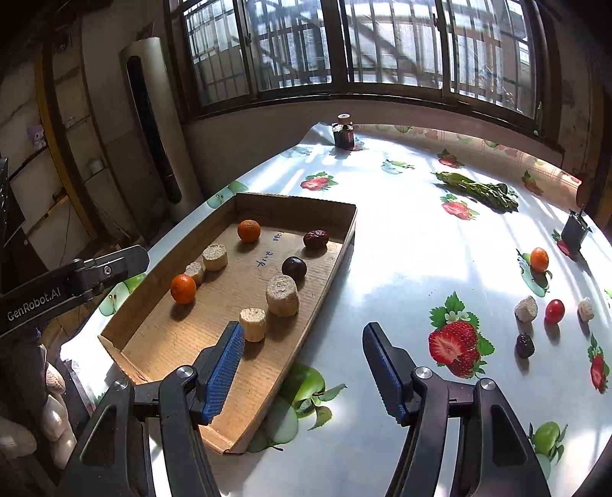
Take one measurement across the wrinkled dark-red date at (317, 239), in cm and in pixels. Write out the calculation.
Physical size ≈ 3.1 cm
Endpoints: (303, 241), (328, 238)
Size in the image = √((328 − 303)² + (241 − 238)²) = 25 px
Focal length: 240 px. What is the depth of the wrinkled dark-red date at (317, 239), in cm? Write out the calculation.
Distance = focal length × physical size / size in the image = 240 × 3.1 / 25 = 29.8 cm
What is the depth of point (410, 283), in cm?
23.4
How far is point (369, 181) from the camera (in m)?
0.417
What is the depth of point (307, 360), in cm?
19.0
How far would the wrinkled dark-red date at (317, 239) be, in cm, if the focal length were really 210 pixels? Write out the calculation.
Distance = focal length × physical size / size in the image = 210 × 3.1 / 25 = 26.0 cm
